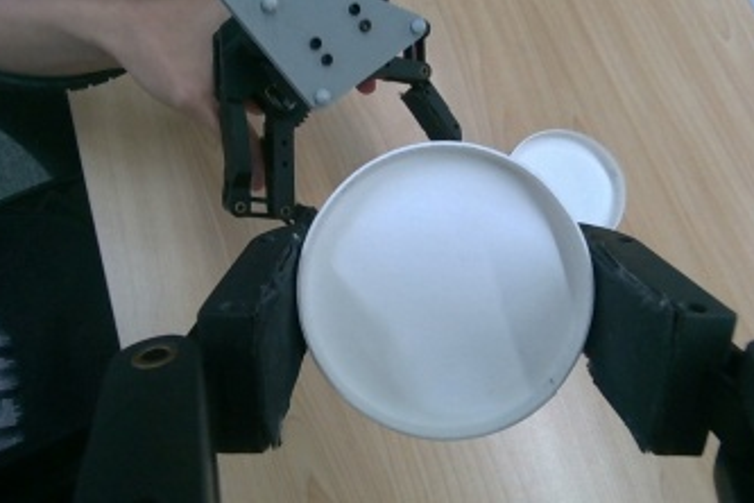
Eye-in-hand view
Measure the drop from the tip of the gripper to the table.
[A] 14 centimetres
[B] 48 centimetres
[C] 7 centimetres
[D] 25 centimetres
[D]
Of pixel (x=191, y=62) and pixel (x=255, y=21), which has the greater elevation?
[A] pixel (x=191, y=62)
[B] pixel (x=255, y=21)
[B]
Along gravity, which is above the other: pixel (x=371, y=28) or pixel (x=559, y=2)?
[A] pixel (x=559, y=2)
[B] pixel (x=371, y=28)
[B]
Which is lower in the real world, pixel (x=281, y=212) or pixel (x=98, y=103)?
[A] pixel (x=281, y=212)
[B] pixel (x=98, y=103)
[B]
